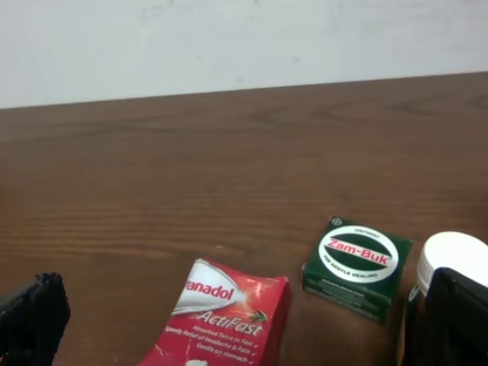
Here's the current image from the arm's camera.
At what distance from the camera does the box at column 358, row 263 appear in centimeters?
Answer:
26.9 cm
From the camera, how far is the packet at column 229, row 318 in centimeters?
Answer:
23.2 cm
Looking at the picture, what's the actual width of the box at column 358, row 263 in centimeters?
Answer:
6.2 cm
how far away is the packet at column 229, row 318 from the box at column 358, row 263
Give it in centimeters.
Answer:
10.1 cm
